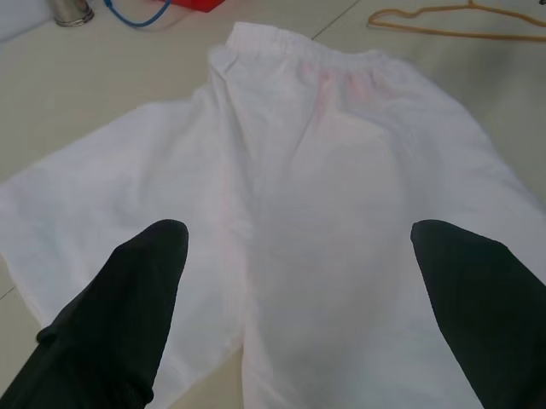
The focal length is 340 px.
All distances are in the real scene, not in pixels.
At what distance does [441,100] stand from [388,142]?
7.7cm

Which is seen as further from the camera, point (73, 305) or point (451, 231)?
point (451, 231)

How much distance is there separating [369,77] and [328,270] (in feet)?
0.712

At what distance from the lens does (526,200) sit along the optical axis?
256mm

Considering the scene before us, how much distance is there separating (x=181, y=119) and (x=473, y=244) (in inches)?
11.42

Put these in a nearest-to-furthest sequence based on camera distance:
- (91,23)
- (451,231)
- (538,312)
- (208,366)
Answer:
(538,312)
(451,231)
(208,366)
(91,23)

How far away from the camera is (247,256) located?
0.820ft

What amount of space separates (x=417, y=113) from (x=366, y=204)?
11.2cm

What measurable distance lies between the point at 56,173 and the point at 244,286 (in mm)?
219

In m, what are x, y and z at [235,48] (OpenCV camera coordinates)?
(-0.038, -0.159, 0.338)

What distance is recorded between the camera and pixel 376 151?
0.936 ft

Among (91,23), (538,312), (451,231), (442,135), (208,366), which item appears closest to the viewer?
(538,312)

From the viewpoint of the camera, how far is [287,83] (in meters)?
0.314

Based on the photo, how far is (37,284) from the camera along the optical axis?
25.1 cm

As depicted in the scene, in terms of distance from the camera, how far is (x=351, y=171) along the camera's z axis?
0.929ft

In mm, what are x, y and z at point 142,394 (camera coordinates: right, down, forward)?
(-27, 38, 67)

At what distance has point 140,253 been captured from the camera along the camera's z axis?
0.073 metres

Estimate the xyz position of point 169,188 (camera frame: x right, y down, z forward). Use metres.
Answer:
(-0.092, -0.015, 0.298)

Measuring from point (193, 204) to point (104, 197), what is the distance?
8.1 centimetres

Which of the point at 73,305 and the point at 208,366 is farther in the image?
the point at 208,366

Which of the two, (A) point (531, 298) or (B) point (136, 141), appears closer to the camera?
(A) point (531, 298)

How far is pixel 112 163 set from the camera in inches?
12.35

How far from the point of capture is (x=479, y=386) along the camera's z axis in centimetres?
7.2
